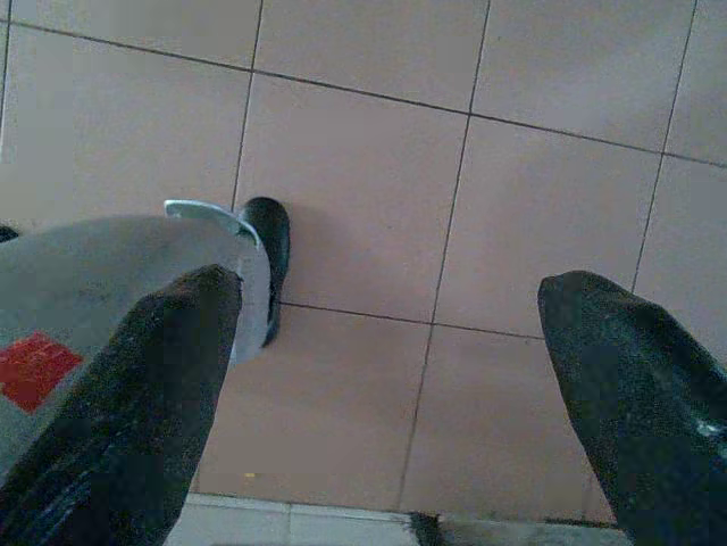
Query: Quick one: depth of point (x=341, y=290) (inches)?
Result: about 25.5 in
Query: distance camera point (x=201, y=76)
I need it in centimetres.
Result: about 59.5 cm
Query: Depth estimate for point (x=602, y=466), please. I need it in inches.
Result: about 3.0 in
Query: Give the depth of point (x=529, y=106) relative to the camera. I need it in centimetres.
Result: about 63.9 cm
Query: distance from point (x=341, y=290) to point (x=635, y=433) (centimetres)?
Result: about 58.6 cm
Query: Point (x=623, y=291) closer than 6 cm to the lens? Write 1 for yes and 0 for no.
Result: 0
